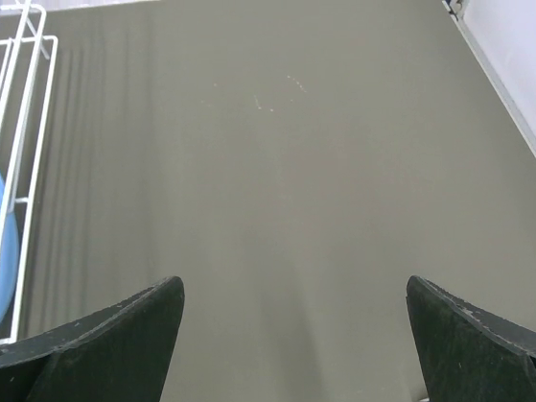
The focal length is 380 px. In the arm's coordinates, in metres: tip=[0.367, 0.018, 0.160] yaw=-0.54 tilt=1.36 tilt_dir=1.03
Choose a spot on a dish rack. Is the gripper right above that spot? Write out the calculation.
Dish rack: at (23, 38)
Where the gripper would land: (293, 352)
Error right in the picture: about -0.288 m
Error up in the picture: about 0.310 m
Picture right, in the arm's axes = (cos(yaw), sin(yaw)) = (cos(-0.54), sin(-0.54)) = (0.858, -0.514)
Picture up, in the arm's axes = (-sin(yaw), cos(yaw)) = (0.514, 0.858)
Move = error right * picture right + error up * picture up = -0.288 * (0.858, -0.514) + 0.310 * (0.514, 0.858) = (-0.088, 0.414) m
Goal = tip + move = (0.367, 0.018) + (-0.088, 0.414) = (0.279, 0.432) m
Length of the move = sqrt((-0.088)^2 + 0.414^2) = 0.423 m
Lined up (within 0.02 m)? 0.423 >= 0.02, so no
